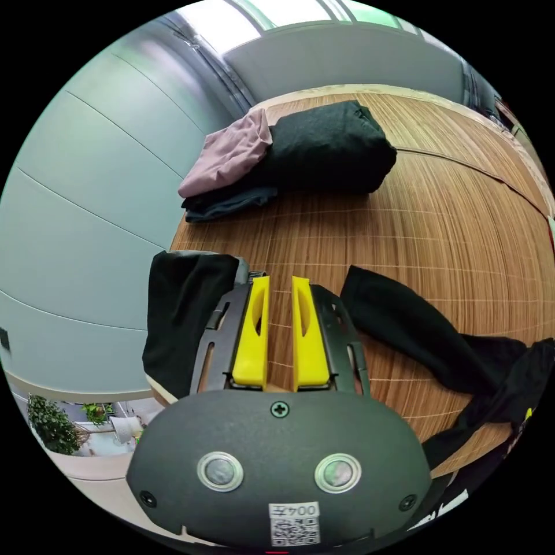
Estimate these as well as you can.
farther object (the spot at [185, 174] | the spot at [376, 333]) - The spot at [185, 174]
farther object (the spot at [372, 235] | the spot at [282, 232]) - The spot at [282, 232]
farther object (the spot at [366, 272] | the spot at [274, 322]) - The spot at [274, 322]
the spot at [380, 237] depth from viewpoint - 28.9 cm
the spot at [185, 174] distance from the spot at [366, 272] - 159.6 cm
